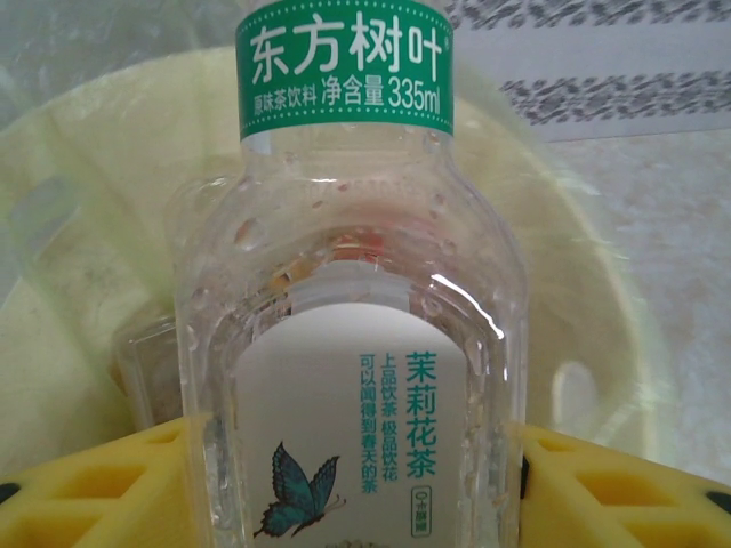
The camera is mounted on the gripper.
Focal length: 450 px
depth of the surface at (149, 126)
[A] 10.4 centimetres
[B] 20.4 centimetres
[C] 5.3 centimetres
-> [B]
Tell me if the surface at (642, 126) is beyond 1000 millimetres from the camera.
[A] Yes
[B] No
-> [B]
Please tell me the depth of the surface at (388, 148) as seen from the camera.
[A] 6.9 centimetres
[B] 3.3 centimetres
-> [A]
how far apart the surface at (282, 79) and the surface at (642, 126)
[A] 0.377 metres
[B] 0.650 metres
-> [B]
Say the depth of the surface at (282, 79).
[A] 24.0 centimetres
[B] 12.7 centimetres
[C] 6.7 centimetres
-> [C]
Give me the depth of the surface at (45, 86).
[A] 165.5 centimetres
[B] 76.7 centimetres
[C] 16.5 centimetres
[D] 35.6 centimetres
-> [C]
